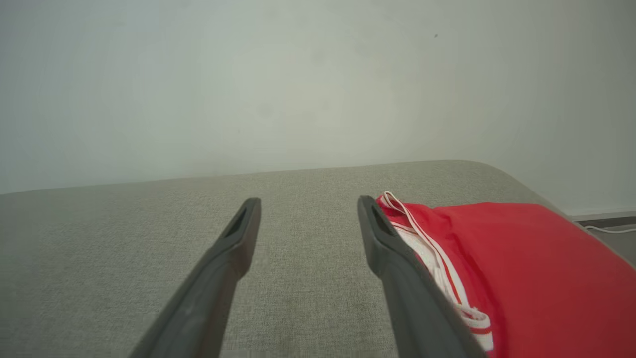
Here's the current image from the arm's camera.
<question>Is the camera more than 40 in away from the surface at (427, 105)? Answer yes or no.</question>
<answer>No</answer>
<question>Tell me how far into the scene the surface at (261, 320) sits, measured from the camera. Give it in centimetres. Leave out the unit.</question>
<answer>18.3</answer>
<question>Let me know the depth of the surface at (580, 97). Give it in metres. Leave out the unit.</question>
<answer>0.467</answer>
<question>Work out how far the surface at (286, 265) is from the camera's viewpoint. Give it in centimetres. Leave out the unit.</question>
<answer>22.7</answer>
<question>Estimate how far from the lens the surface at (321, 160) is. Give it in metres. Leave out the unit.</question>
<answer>0.551</answer>
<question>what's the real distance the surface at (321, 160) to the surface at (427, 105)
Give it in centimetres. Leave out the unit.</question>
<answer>24.3</answer>
